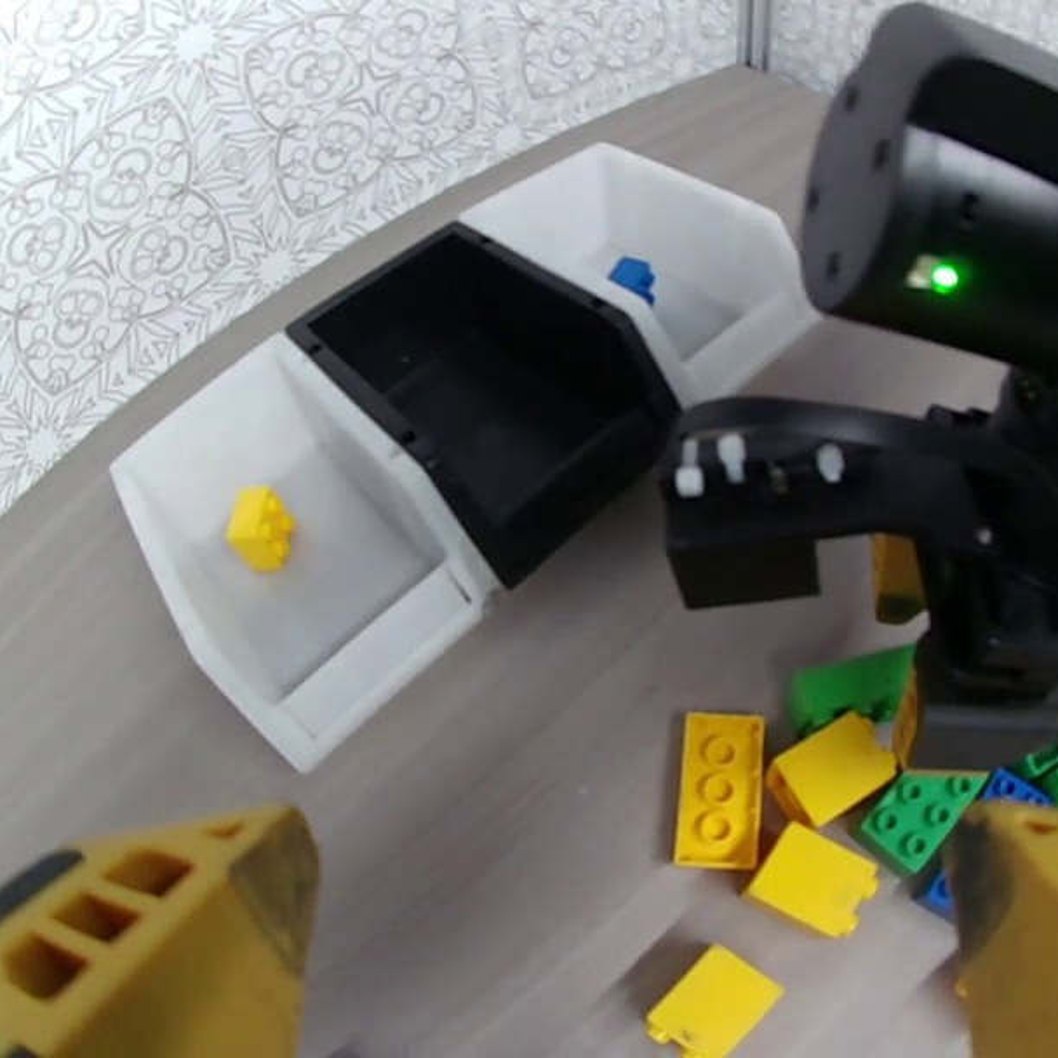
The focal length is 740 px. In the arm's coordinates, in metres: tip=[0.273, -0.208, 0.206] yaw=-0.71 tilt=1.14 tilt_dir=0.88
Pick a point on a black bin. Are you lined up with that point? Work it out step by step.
Black bin: at (481, 383)
Where the gripper would land, going straight down: (645, 941)
Offset right in the image ≈ -0.087 m
Offset up in the image ≈ 0.298 m
Image right, in the arm's axes = (cos(yaw), sin(yaw)) = (cos(-0.71), sin(-0.71)) = (0.758, -0.652)
Image up, in the arm's axes = (-sin(yaw), cos(yaw)) = (0.652, 0.758)
Move = offset right × image right + offset up × image up = -0.087 × (0.758, -0.652) + 0.298 × (0.652, 0.758) = (0.128, 0.283) m
Target = tip + move = (0.273, -0.208) + (0.128, 0.283) = (0.401, 0.075) m
Distance to move = √(0.128² + 0.283²) = 0.311 m
Lined up (within 0.02 m)? 0.311 ≥ 0.02, so no
